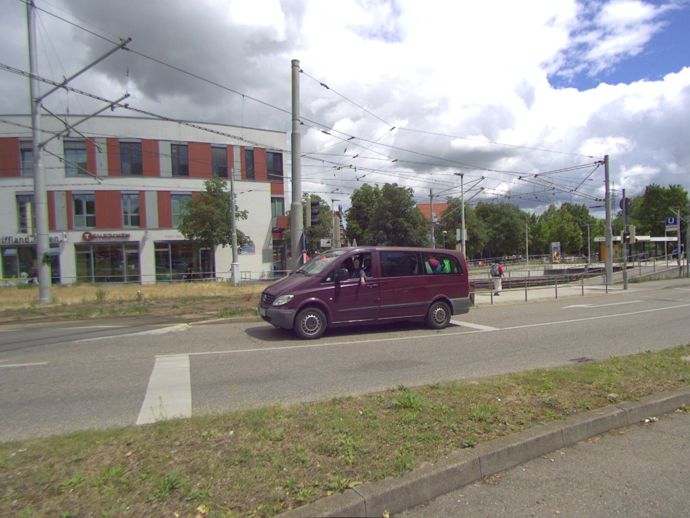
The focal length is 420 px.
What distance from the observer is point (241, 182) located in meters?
37.6

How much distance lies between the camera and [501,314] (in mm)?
12078

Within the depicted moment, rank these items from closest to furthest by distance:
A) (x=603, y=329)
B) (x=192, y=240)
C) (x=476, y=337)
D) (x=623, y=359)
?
(x=623, y=359), (x=476, y=337), (x=603, y=329), (x=192, y=240)

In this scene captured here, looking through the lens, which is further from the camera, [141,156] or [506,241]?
[506,241]

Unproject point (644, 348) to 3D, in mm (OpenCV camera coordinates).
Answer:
(5470, 1561, 7638)

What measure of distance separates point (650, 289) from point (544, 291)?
5.70m

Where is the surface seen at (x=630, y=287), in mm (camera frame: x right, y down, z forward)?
(13520, 1299, 19823)

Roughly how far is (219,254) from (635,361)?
1348 inches

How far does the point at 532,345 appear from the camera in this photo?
776cm

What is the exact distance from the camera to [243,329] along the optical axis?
953 centimetres

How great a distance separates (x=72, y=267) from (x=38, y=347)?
30.2 metres

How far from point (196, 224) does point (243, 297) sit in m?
15.9

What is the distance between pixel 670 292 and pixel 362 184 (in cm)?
5421

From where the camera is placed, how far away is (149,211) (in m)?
34.6

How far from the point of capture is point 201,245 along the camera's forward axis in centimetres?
3625

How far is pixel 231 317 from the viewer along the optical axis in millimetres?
10716

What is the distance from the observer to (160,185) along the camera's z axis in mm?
34859

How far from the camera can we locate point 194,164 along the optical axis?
118 feet

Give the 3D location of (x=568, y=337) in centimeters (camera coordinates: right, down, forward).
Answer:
(457, 154, 858)

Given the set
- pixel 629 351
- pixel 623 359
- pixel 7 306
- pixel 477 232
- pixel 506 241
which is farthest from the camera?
pixel 506 241

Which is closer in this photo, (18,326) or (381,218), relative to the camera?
(18,326)

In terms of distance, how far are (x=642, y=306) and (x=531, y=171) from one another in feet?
47.0

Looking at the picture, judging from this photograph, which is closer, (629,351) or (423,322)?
(629,351)
